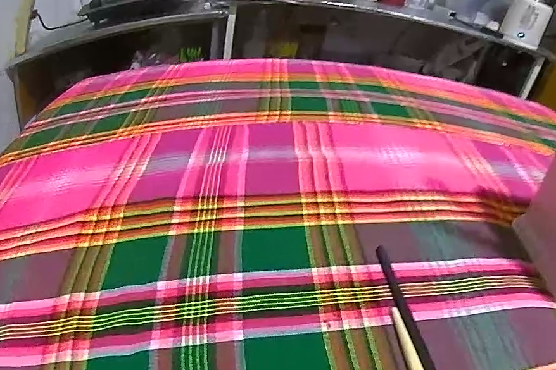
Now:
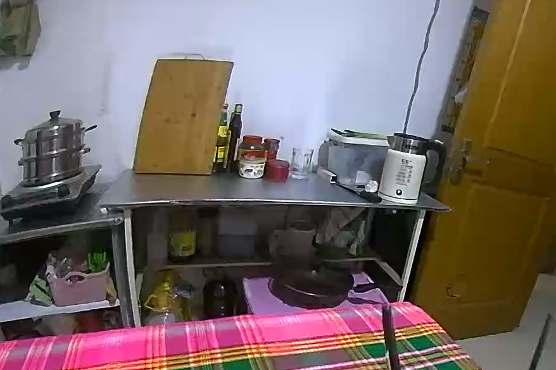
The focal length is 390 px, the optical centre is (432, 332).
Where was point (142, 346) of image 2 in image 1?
[259, 66]
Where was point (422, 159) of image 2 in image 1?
[549, 10]
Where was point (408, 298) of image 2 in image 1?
hidden
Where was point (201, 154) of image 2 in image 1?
out of view
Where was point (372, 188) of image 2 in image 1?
[492, 26]
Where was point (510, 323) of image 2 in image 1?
out of view
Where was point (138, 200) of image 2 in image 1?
out of view
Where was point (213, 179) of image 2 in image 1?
out of view
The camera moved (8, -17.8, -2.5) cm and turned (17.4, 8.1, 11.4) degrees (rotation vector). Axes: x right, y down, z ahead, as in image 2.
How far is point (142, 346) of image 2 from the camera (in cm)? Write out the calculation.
In image 1: (259, 66)
Lens distortion: too large to triangulate
Estimated depth: about 42.6 cm
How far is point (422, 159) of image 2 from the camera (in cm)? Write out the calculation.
In image 1: (549, 10)
Lens distortion: too large to triangulate
Estimated depth: about 124.3 cm
